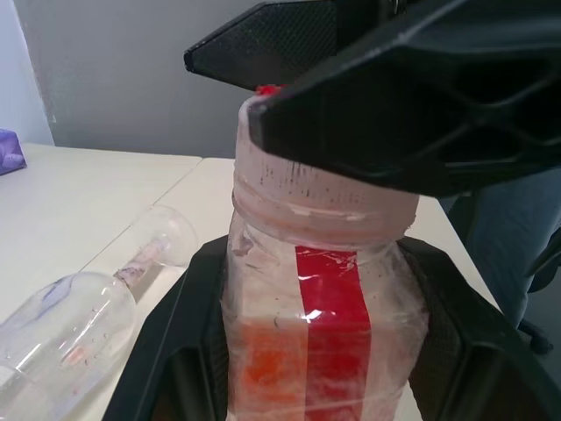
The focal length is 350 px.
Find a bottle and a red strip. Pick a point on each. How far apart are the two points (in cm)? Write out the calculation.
Bottle: pixel (324, 310), depth ≈ 6.0 cm
Red strip: pixel (339, 332), depth ≈ 6.0 cm
Offset in the image plane ≈ 0.5 cm
Depth offset = 6.0 - 6.0 = 0.0 cm
Distance = √(offset in the image plane² + depth offset²) = √(0.5² + 0.0²) = 0.5 cm
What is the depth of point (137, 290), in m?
0.313
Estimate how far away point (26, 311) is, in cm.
25.1
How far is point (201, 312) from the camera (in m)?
0.060
